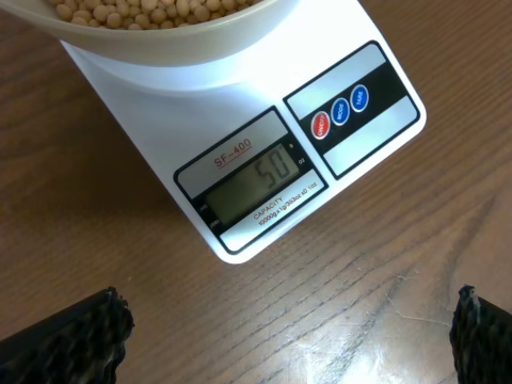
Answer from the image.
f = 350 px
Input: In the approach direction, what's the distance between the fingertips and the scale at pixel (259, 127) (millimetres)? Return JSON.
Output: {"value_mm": 118}
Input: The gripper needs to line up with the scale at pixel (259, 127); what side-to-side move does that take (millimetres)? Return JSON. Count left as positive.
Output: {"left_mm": 18}
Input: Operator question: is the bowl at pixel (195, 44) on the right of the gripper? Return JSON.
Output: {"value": false}
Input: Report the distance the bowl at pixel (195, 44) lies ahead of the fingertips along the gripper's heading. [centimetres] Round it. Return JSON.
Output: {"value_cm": 5}
